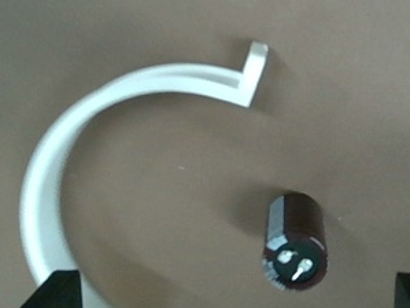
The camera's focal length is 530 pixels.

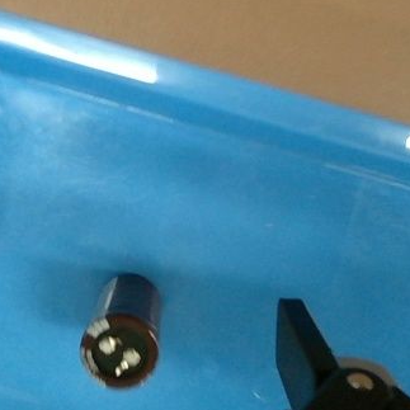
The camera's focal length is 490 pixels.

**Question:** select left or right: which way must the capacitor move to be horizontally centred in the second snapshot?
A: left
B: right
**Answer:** B

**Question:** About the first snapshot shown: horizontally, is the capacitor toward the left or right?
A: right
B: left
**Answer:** A

